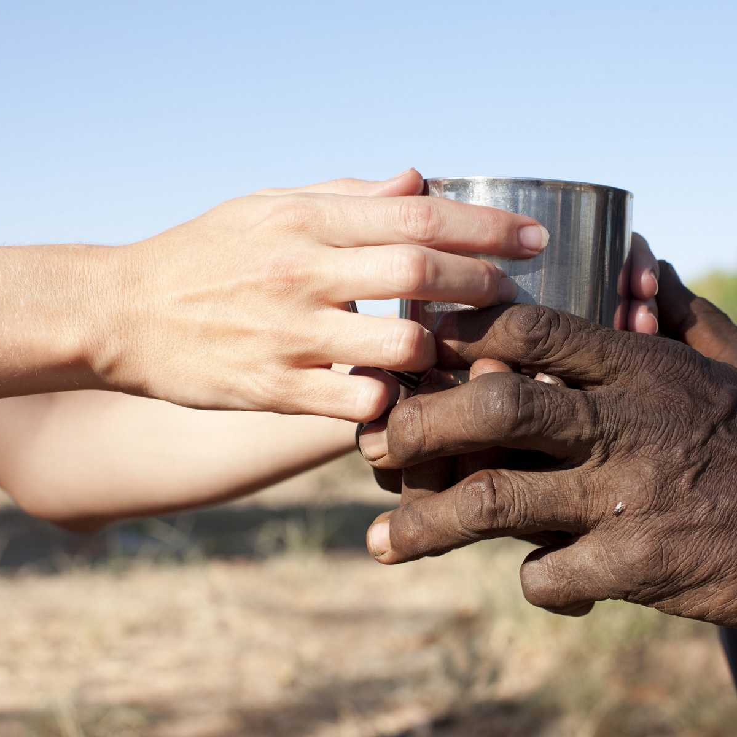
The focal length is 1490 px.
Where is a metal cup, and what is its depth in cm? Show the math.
Position in the image: (566, 250)
Endpoints: (427, 193), (626, 255)
Size in pixels = √((626 - 427)² + (255 - 193)²) = 208 px
True size ≈ 7.9 cm
Depth = focal length × true size / size in pixels = 1490 × 7.9 / 208 = 56.6 cm
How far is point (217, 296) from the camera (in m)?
0.55
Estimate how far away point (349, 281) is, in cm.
53.8
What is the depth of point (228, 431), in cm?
79.7
